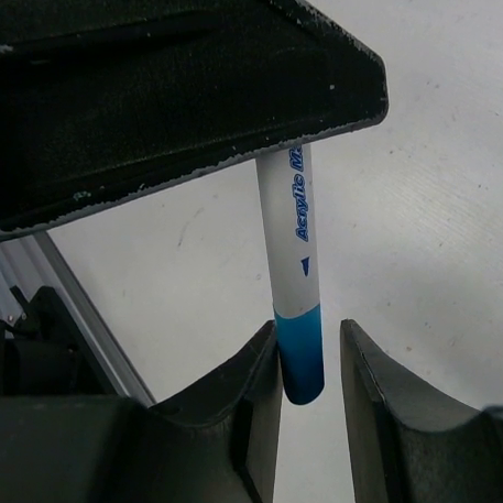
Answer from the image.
Measured left/right from the fingertips, the white blue-tipped pen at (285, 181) sits 0.5 cm left.
Along the camera's viewing axis, the white blue-tipped pen is 9.3 cm out.
